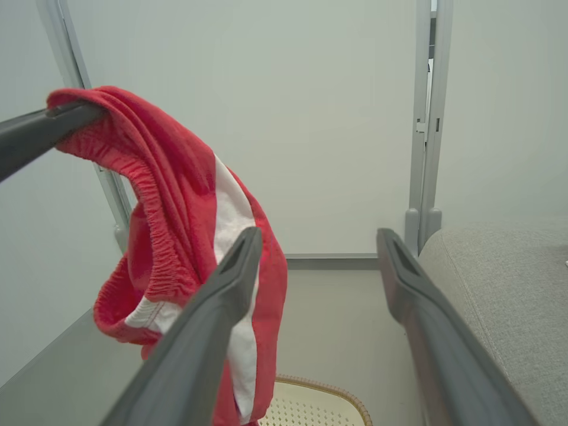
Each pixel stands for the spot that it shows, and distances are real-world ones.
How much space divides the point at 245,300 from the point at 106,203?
3.218ft

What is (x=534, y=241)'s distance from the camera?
0.400 m

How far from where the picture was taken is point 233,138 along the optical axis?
2.922ft

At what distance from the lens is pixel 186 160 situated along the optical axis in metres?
0.160

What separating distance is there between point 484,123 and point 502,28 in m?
0.224

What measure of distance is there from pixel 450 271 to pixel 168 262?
0.422 m

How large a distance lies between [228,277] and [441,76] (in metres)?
0.831

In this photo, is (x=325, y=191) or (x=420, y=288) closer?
(x=420, y=288)

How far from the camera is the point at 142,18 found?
0.807 metres

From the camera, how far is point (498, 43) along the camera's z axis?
0.643m

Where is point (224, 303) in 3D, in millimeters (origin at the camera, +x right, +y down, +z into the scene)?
(-16, 25, 82)

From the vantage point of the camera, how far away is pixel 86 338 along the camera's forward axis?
2.891 ft

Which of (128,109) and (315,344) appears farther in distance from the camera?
(315,344)

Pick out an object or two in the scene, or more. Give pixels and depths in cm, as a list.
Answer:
- striped garment (184, 219): 15.1 cm

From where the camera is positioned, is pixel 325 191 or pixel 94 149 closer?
pixel 94 149

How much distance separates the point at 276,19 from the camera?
0.741m

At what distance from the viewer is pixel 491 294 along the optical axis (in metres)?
0.340

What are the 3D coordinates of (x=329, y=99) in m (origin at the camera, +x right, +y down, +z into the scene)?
(0.125, -0.313, 0.789)
